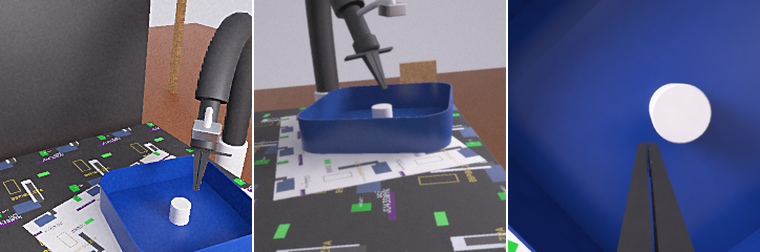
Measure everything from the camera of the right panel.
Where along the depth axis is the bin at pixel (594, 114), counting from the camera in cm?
23.3
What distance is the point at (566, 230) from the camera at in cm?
23.1
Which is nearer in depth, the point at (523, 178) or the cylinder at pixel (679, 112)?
cylinder at pixel (679, 112)
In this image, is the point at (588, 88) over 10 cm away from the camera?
Yes
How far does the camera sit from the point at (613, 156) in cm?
23.9
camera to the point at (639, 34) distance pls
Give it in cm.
22.0
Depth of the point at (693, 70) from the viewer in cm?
22.4
